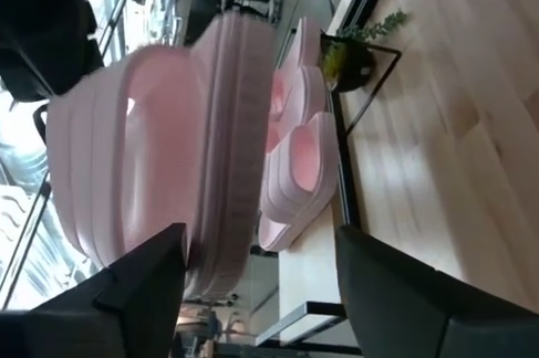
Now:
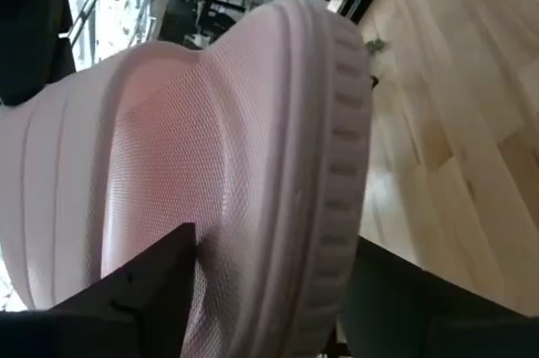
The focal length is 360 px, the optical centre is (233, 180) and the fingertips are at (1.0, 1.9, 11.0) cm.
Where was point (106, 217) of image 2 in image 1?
[130, 192]
